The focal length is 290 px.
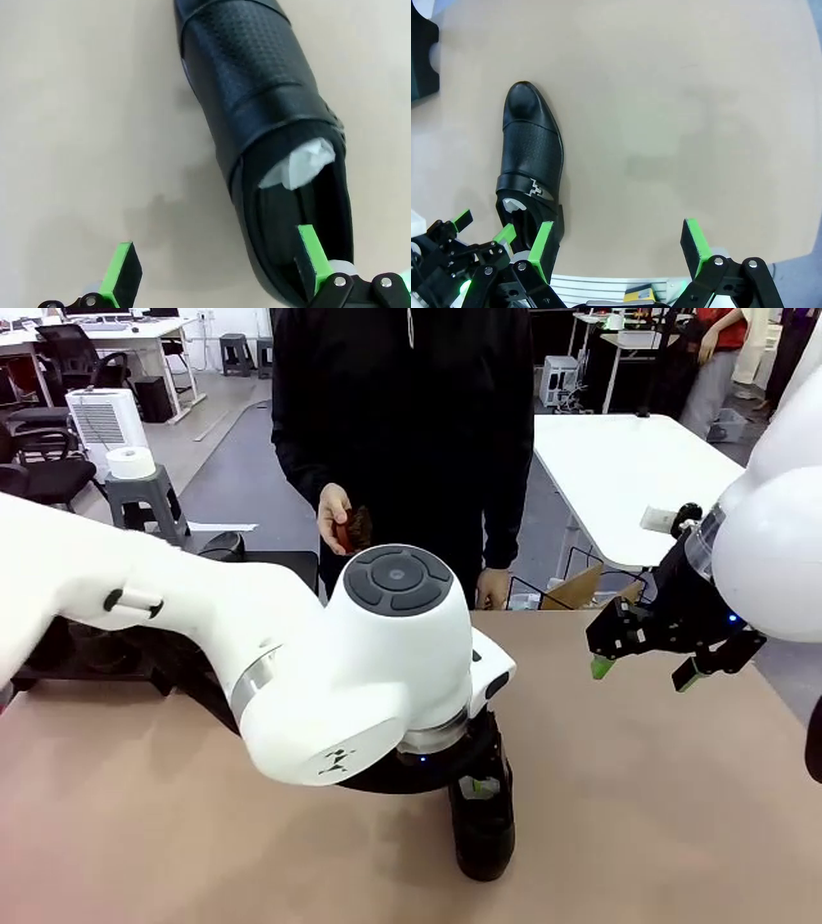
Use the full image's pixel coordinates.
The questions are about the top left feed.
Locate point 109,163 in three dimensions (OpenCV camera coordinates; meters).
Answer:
(-0.077, 0.007, 0.223)

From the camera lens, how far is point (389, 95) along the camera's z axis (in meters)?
0.226

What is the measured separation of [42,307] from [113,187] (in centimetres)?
14.1

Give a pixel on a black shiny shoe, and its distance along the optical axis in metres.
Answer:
[265, 105], 0.141 metres

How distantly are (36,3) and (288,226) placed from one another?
27.1cm

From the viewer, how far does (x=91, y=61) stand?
21.3 cm

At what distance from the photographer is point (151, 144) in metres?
0.223

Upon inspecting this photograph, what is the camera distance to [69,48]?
0.211m

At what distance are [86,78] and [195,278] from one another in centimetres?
19.3

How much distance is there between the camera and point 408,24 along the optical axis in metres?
0.219

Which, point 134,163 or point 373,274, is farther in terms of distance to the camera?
point 373,274

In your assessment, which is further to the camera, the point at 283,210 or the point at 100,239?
the point at 100,239

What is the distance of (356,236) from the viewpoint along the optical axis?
24.0 centimetres

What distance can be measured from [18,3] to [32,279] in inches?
10.45

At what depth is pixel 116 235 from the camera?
23.0 cm

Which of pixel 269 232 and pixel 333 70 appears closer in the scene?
pixel 269 232

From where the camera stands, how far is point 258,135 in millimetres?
137

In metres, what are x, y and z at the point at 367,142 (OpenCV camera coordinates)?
(0.144, -0.010, 0.230)
